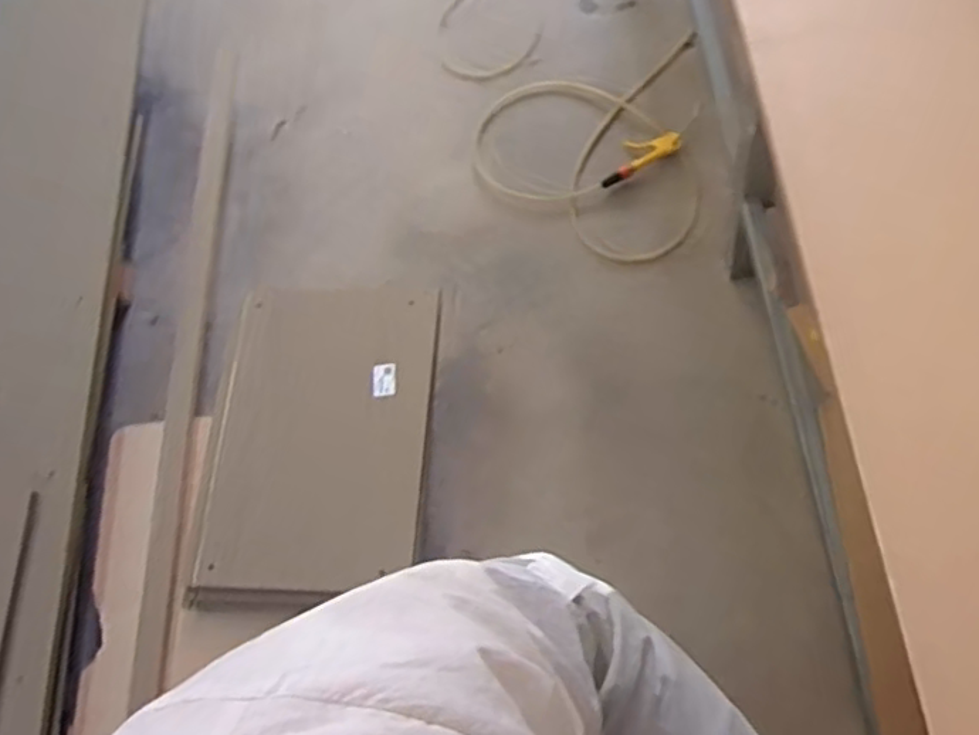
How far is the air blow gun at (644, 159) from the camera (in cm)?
175.5
